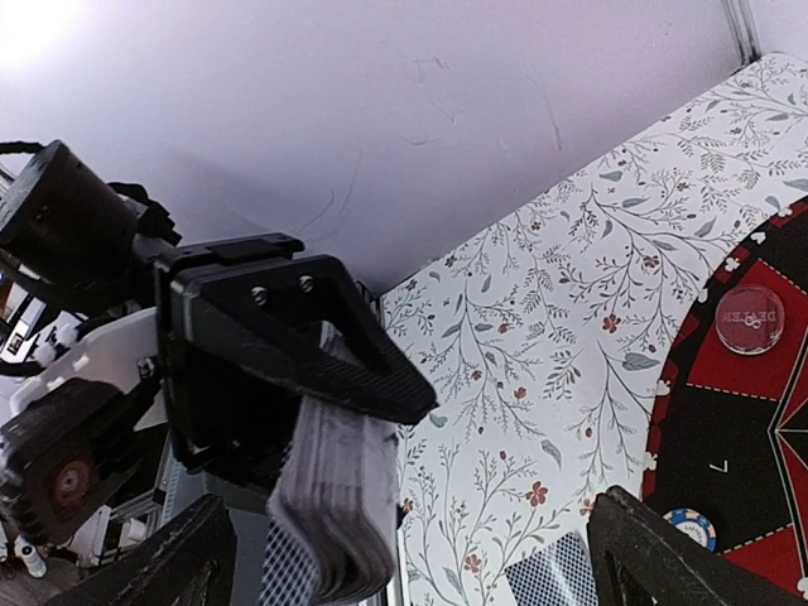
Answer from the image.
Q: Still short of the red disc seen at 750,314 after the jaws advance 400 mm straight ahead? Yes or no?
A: No.
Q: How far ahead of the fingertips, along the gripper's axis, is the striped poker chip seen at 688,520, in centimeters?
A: About 6.6 cm.
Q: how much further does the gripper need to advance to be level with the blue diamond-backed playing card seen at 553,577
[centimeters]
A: About 8.4 cm.
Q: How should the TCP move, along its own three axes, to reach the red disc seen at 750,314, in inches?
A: Right: 10.5 in, down: 1.3 in, forward: 6.6 in.
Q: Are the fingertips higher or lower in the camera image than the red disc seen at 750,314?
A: Lower.
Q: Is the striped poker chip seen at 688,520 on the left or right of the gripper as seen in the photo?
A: Right.
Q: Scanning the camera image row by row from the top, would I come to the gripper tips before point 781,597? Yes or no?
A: Yes.
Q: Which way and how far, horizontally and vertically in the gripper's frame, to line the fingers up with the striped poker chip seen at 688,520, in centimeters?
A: Right: 17.8 cm, down: 12.7 cm.
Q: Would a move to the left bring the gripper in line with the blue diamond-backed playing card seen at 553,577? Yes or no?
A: No.
